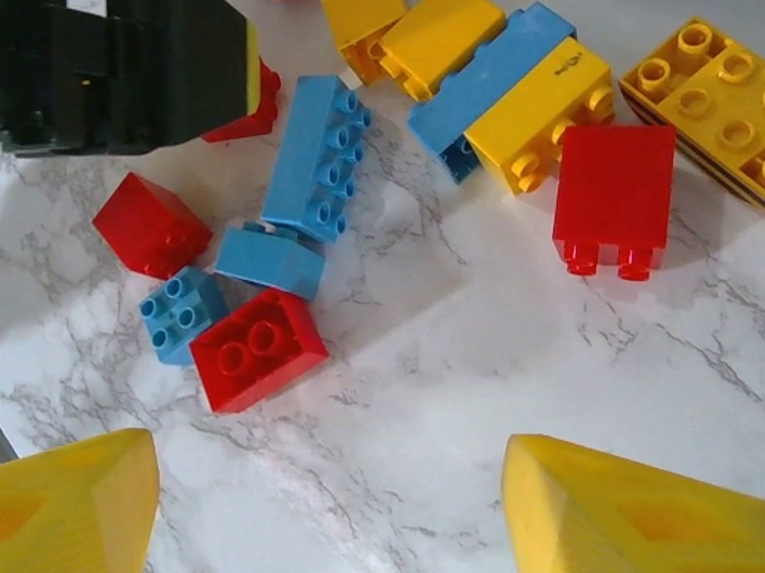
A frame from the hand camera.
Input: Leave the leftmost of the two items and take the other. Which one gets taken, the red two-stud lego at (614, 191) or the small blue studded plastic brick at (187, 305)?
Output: the red two-stud lego
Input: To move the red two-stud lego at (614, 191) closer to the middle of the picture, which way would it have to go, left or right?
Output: left
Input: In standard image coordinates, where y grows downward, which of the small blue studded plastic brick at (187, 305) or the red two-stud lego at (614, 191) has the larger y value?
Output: the small blue studded plastic brick
